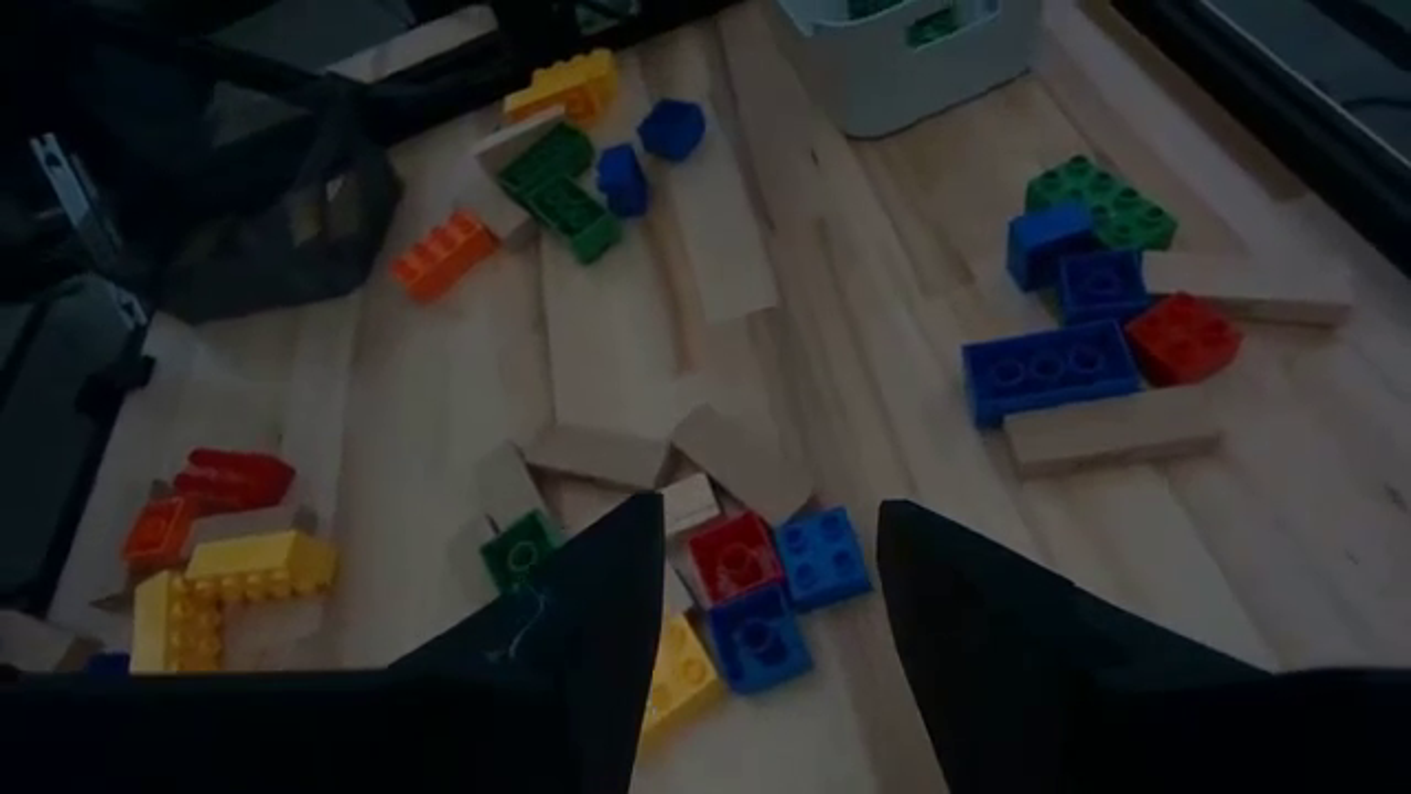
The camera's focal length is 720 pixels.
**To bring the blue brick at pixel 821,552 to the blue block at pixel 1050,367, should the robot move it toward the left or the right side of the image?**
Right

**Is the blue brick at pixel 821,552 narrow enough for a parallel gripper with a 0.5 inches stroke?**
No

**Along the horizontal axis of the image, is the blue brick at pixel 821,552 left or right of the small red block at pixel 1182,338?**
Left

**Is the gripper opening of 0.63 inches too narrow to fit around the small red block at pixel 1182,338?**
Yes

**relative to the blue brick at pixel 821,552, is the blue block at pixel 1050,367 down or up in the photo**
Up

